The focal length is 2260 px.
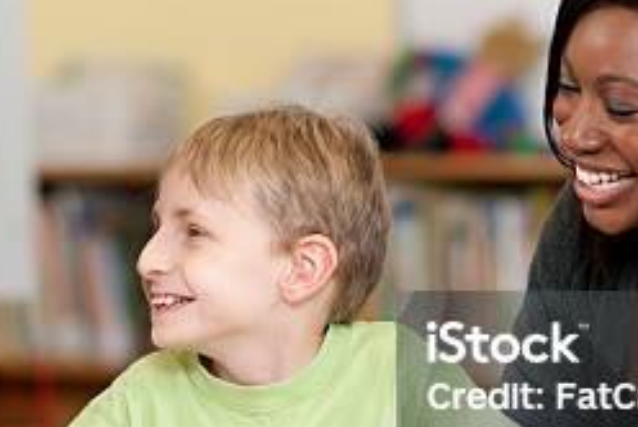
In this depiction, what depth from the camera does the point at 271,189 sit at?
1670 millimetres

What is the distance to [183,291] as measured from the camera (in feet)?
5.36

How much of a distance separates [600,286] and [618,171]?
0.15 m

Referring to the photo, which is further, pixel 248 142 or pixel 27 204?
pixel 27 204

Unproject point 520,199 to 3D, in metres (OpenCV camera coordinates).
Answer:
(0.33, -0.02, 3.76)

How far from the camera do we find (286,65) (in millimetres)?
4267

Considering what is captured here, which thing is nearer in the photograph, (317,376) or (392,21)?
(317,376)

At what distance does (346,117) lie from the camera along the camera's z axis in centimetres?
176

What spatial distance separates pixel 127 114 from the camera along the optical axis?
4251mm

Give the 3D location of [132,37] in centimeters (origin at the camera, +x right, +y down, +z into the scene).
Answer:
(-37, -35, 441)

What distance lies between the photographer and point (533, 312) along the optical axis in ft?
5.64

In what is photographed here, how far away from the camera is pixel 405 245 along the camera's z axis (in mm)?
3835

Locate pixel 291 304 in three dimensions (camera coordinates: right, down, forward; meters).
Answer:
(-0.02, 0.07, 1.67)

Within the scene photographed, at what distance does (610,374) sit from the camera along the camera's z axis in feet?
5.69

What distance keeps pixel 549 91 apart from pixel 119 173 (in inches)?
100

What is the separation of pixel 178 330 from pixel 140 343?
261 centimetres

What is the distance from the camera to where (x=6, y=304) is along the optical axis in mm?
4330

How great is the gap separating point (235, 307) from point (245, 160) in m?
0.12

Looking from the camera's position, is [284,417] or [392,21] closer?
[284,417]

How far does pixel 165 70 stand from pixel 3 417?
0.76 meters

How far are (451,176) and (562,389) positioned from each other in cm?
205
